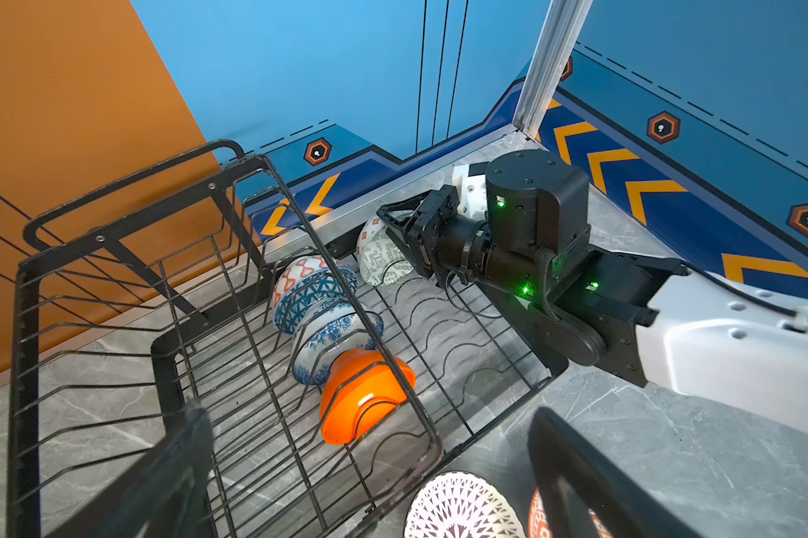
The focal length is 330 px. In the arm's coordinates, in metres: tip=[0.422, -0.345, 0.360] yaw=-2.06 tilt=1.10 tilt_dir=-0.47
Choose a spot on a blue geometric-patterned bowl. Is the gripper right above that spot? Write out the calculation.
Blue geometric-patterned bowl: pixel (311, 293)
Going straight down, the gripper lands at: (380, 482)
Error right in the image: about -0.074 m
Error up in the image: about 0.163 m
Image right, in the arm's axes = (cos(yaw), sin(yaw)) = (cos(-2.06), sin(-2.06)) = (-0.470, -0.883)
Image up, in the arm's axes = (-sin(yaw), cos(yaw)) = (0.883, -0.470)
Move = error right * image right + error up * image up = -0.074 * (-0.470, -0.883) + 0.163 * (0.883, -0.470) = (0.179, -0.011) m
Goal = tip + move = (0.422, -0.345) + (0.179, -0.011) = (0.601, -0.356) m
Length of the move = sqrt(0.179^2 + (-0.011)^2) = 0.179 m
Lined up (within 0.02 m)? 0.179 >= 0.02, so no
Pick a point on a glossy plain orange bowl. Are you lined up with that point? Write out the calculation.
Glossy plain orange bowl: pixel (362, 394)
Going straight down, the gripper lands at: (380, 482)
Error right in the image: about -0.016 m
Error up in the image: about 0.065 m
Image right, in the arm's axes = (cos(yaw), sin(yaw)) = (cos(-2.06), sin(-2.06)) = (-0.470, -0.883)
Image up, in the arm's axes = (-sin(yaw), cos(yaw)) = (0.883, -0.470)
Move = error right * image right + error up * image up = -0.016 * (-0.470, -0.883) + 0.065 * (0.883, -0.470) = (0.065, -0.016) m
Goal = tip + move = (0.422, -0.345) + (0.065, -0.016) = (0.487, -0.361) m
Length of the move = sqrt(0.065^2 + (-0.016)^2) = 0.067 m
Lined up (within 0.02 m)? 0.067 >= 0.02, so no
